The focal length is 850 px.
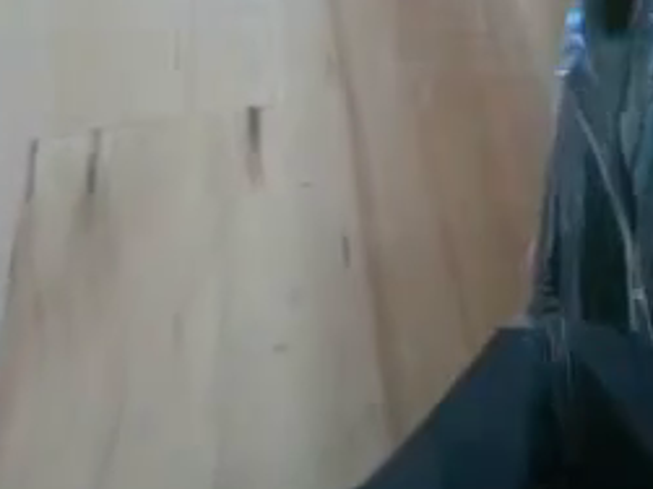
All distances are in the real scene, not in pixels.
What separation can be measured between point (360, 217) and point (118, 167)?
3.1 cm

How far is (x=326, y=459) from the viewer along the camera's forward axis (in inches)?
3.44

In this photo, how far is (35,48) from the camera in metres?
0.121

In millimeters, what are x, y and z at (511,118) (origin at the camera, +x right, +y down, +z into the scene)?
(23, -16, 104)

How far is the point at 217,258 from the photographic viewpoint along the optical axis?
0.331 feet

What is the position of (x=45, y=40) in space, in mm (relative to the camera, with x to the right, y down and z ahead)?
(-37, -28, 121)

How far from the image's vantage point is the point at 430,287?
9.5cm

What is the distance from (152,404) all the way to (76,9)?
60 mm

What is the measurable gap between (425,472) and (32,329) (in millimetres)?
52

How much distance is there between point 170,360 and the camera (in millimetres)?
96

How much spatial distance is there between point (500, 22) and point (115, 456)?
7.1cm

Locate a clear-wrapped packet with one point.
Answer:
[651, 128]

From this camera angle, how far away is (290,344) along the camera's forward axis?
9.4 cm

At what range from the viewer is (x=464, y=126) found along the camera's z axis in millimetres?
105

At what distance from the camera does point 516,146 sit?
102 mm
